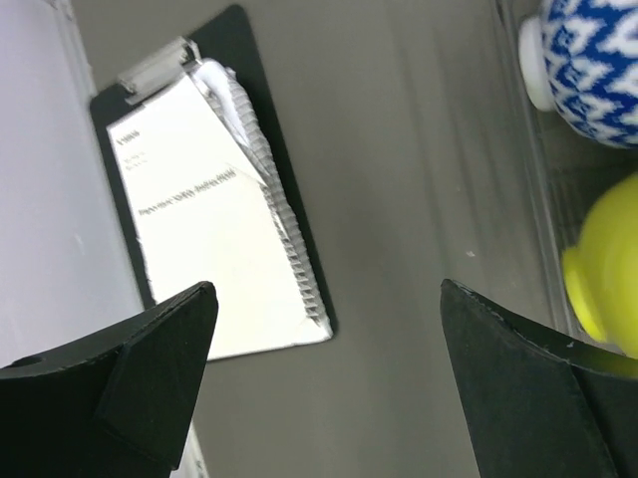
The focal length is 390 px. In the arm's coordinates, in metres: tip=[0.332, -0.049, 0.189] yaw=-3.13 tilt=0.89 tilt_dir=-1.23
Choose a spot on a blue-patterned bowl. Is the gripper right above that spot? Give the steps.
Blue-patterned bowl: pixel (579, 47)
Where the gripper would land: (409, 255)
Offset right in the image ≈ 0.092 m
Offset up in the image ≈ 0.099 m
Image right, in the arm's axes = (cos(yaw), sin(yaw)) = (cos(-3.13), sin(-3.13)) = (-1.000, -0.012)
Image up, in the arm's axes = (-sin(yaw), cos(yaw)) = (0.012, -1.000)
Move = offset right · image right + offset up · image up = 0.092 · (-1.000, -0.012) + 0.099 · (0.012, -1.000) = (-0.091, -0.100) m
New position = tip + move = (0.332, -0.049) + (-0.091, -0.100) = (0.241, -0.149) m
Distance to move = √((-0.091)² + (-0.100)²) = 0.135 m
Lined up (within 0.02 m)? 0.135 ≥ 0.02, so no
